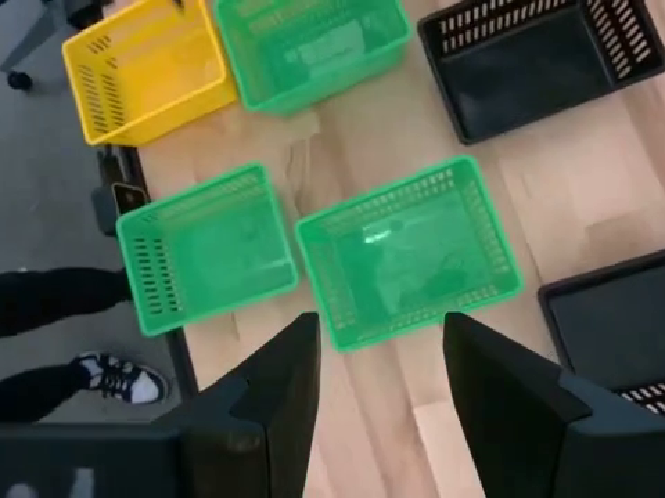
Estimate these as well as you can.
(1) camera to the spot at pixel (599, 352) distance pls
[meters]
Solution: About 0.352 meters
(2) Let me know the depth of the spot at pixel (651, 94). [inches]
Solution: About 14.2 inches
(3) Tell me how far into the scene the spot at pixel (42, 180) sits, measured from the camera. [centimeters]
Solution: About 151.7 centimeters
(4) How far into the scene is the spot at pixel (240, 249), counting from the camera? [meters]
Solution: About 0.436 meters
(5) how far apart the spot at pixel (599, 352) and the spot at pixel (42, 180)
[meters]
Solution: About 1.694 meters
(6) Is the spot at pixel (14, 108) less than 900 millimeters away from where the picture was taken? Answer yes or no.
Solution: No
